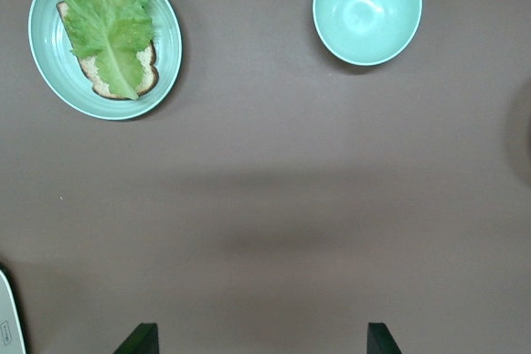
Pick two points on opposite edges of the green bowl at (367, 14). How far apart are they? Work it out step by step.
Real size ≈ 13.3 cm
Edges: (313, 19), (419, 19)
Size in the image = 419 − 313 = 106 px
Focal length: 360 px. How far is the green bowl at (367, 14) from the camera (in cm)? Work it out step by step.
Distance = focal length × real size / size in the image = 360 × 13.3 / 106 = 45.2 cm
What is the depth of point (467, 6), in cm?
48.3
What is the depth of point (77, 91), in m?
0.491
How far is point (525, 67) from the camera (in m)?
0.502
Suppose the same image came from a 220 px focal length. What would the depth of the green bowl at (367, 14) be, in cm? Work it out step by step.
Distance = focal length × real size / size in the image = 220 × 13.3 / 106 = 27.6 cm
